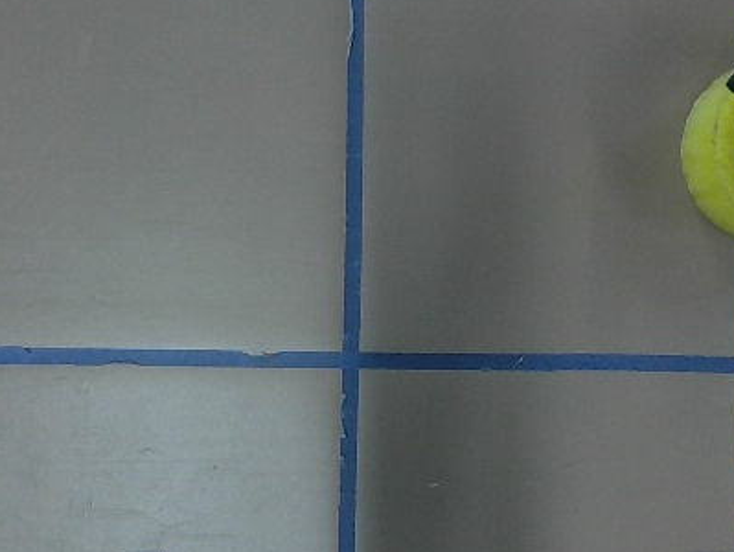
**Question:** Pixel column 217, row 271 is less than 100 cm from camera, true?
**Answer:** Yes

**Question:** Depth of pixel column 195, row 422 from the viewer? Round it. Answer in a sentence.
**Answer:** It's roughly 50 cm from the lens.

**Question:** Could you tell me how far apart pixel column 195, row 422 and pixel column 217, row 271 really are? Round it. Tell me briefly.
**Answer:** Looks like 9 cm.

**Question:** Checking: how far is pixel column 265, row 278 from my camera right now? Round it. Tell me briefly.
**Answer:** About 50 cm.

**Question:** Judging from the image, how far is pixel column 124, row 50 from pixel column 687, row 414? Round it. Answer in a sentence.
**Answer:** I get 40 cm.

**Question:** At what distance from the camera does pixel column 687, row 414 appear? Round it. Answer in a sentence.
**Answer:** I'd estimate 52 cm.

**Question:** Estimate how far from the lens pixel column 550, row 249 is. Round it. Tell me briefly.
**Answer:** 51 cm, roughly.

